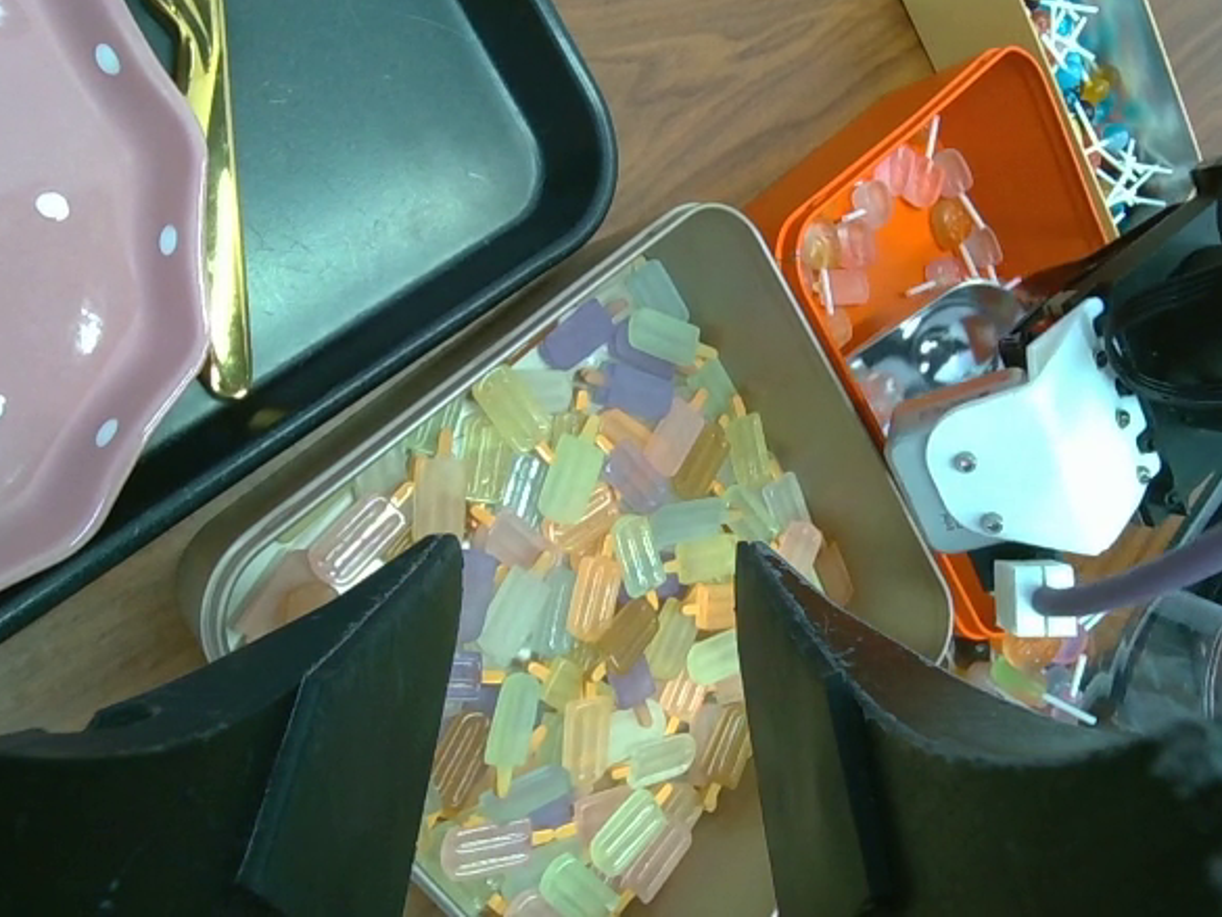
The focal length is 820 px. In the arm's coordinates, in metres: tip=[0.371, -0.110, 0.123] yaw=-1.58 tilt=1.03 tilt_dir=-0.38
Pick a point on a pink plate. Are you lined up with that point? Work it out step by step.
Pink plate: at (44, 270)
Going straight down, the gripper lands at: (419, 531)
Error right in the image ≈ -0.092 m
Error up in the image ≈ 0.061 m
Image right, in the arm's axes = (cos(yaw), sin(yaw)) = (cos(-1.58), sin(-1.58)) = (-0.009, -1.000)
Image up, in the arm's axes = (-sin(yaw), cos(yaw)) = (1.000, -0.009)
Move = error right × image right + error up × image up = -0.092 × (-0.009, -1.000) + 0.061 × (1.000, -0.009) = (0.062, 0.091) m
Target = tip + move = (0.371, -0.110) + (0.062, 0.091) = (0.433, -0.019) m
Length of the move = √(0.062² + 0.091²) = 0.110 m
Lined up (within 0.02 m)? 0.110 ≥ 0.02, so no
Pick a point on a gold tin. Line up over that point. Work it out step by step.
Gold tin: at (790, 318)
Going straight down, the gripper lands at: (419, 531)
Error right in the image ≈ 0.110 m
Error up in the image ≈ 0.069 m
Image right, in the arm's axes = (cos(yaw), sin(yaw)) = (cos(-1.58), sin(-1.58)) = (-0.009, -1.000)
Image up, in the arm's axes = (-sin(yaw), cos(yaw)) = (1.000, -0.009)
Move = error right × image right + error up × image up = 0.110 × (-0.009, -1.000) + 0.069 × (1.000, -0.009) = (0.068, -0.111) m
Target = tip + move = (0.371, -0.110) + (0.068, -0.111) = (0.439, -0.221) m
Length of the move = √(0.068² + (-0.111)²) = 0.130 m
Lined up to begin with (within 0.02 m)? 0.130 ≥ 0.02, so no
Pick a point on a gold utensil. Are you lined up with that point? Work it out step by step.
Gold utensil: at (214, 166)
Going straight down, the gripper lands at: (419, 531)
Error right in the image ≈ -0.058 m
Error up in the image ≈ 0.094 m
Image right, in the arm's axes = (cos(yaw), sin(yaw)) = (cos(-1.58), sin(-1.58)) = (-0.009, -1.000)
Image up, in the arm's axes = (-sin(yaw), cos(yaw)) = (1.000, -0.009)
Move = error right × image right + error up × image up = -0.058 × (-0.009, -1.000) + 0.094 × (1.000, -0.009) = (0.095, 0.057) m
Target = tip + move = (0.371, -0.110) + (0.095, 0.057) = (0.466, -0.053) m
Length of the move = √(0.095² + 0.057²) = 0.111 m
Lined up (within 0.02 m)? 0.111 ≥ 0.02, so no
